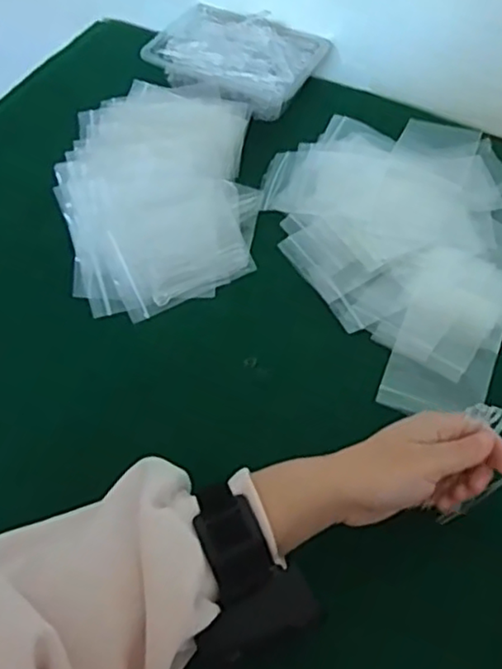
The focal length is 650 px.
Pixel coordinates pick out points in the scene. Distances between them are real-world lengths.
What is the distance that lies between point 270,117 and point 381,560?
0.462m

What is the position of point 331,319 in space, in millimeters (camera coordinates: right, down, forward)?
(69, -14, 557)

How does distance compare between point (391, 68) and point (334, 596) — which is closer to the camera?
point (334, 596)

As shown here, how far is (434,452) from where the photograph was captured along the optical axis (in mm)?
414

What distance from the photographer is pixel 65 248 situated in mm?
571

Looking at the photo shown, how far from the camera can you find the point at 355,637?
59.6cm

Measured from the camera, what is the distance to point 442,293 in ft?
1.813

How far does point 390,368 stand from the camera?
522mm

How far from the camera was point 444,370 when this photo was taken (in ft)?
1.707

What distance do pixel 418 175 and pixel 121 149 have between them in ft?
0.934

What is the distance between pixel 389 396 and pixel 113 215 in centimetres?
28.2

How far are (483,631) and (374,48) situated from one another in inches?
32.01

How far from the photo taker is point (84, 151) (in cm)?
60.2

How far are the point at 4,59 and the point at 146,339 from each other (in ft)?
2.390

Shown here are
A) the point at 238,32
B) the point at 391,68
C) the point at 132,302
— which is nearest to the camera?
the point at 132,302

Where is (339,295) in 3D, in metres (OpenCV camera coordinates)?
(0.078, -0.035, 0.566)

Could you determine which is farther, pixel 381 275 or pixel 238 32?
pixel 238 32

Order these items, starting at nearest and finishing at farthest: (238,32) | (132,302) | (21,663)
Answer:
(21,663) → (132,302) → (238,32)

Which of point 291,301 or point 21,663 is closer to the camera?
point 21,663

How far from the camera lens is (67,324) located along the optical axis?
56.2 cm

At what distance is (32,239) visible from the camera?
585 millimetres

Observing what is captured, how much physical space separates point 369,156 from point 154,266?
0.812 feet

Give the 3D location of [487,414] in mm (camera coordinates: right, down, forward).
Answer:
(158, 53, 429)
